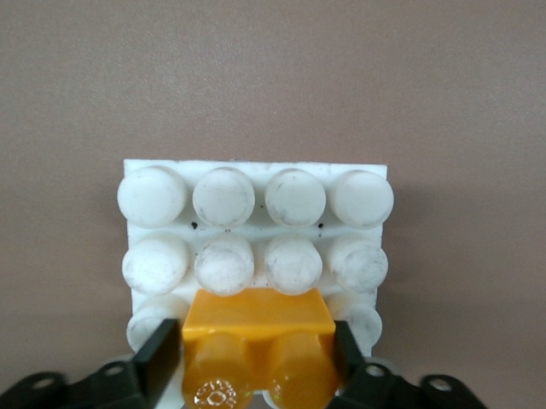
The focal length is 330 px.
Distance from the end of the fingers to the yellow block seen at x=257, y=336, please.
32 millimetres from the fingertips.

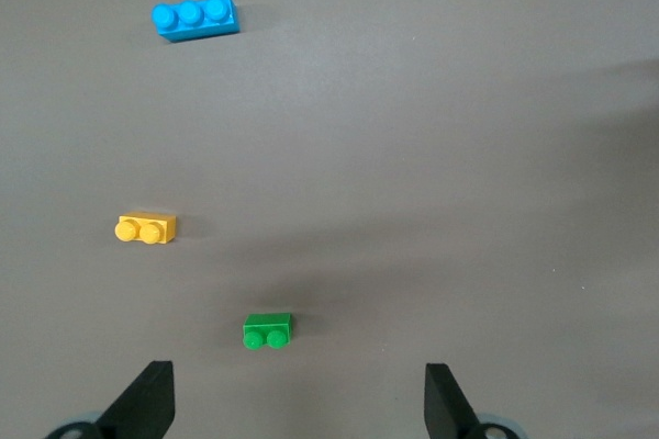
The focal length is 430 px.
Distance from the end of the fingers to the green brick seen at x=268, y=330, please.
441 millimetres from the fingertips.

